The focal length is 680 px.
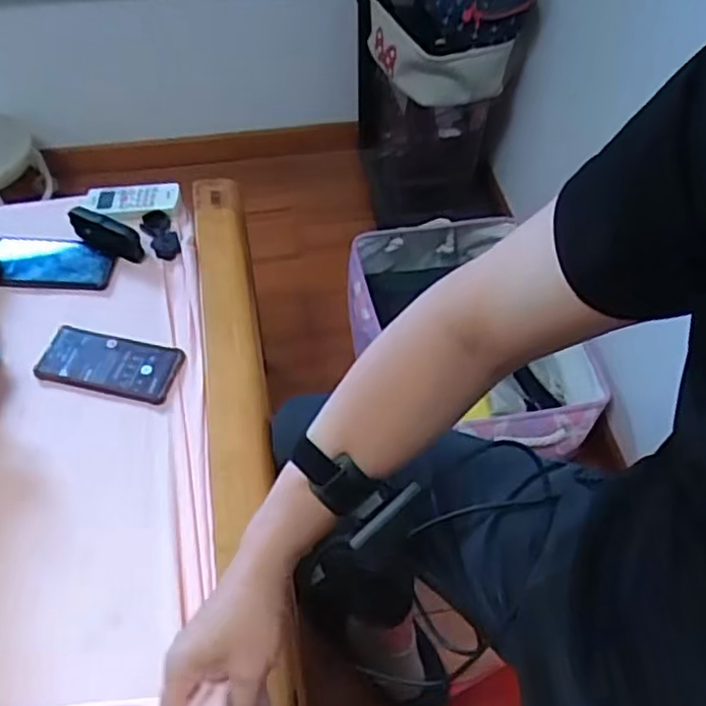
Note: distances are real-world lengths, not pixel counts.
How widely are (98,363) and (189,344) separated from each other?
111 mm

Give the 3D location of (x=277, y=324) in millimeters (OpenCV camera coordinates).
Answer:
(-176, -67, 1587)

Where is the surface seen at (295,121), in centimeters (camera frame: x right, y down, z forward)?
(-19.7, -79.4, 234.0)

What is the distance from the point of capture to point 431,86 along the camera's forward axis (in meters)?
1.36

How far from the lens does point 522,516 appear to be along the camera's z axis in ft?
1.96

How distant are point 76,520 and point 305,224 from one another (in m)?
1.16

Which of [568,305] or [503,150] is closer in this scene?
[568,305]

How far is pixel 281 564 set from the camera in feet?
1.56

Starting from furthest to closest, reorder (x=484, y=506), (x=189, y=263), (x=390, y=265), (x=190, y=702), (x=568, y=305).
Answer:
(x=390, y=265) → (x=189, y=263) → (x=484, y=506) → (x=190, y=702) → (x=568, y=305)

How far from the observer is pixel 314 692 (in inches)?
39.75

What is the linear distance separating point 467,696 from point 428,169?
1119 mm

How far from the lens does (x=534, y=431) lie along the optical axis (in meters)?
1.12

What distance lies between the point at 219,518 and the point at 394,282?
825mm

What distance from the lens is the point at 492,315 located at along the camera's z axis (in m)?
0.44

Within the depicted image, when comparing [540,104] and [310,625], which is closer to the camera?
[310,625]

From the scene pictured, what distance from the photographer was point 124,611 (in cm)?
66.9

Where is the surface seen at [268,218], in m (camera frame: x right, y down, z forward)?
(-0.222, -0.352, 1.782)

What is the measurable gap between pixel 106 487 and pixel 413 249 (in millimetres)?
869

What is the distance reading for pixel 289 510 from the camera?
0.48 m

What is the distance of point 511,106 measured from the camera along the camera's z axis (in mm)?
1456

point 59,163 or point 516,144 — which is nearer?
point 516,144

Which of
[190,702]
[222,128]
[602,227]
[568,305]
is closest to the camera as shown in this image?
[602,227]

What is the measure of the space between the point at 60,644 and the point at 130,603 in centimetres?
7.0
